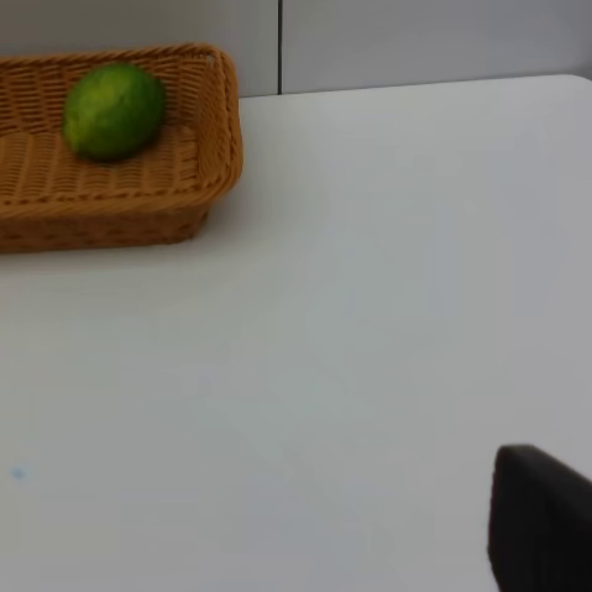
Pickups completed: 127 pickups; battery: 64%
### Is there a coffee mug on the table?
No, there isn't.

### Find the left/right offset of the tan basket at pixel (36,221) relative to the tips of the gripper. Give it in inches.
Roughly 4.4 inches left.

### Robot, how far forward along the gripper's pointing direction is the tan basket at pixel (36,221) from your fingertips? Give it in inches.
Around 15.4 inches to go.

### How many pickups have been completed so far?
127 pickups

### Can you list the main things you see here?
A woven basket, a green fruit, a white table and a dark gripper part

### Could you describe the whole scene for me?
A mostly bare white table stands against a pale, panelled surface. A brown woven basket with a green, lime-like fruit inside sits at the upper left, and a dark piece that looks like part of the gripper pokes in at the lower right.

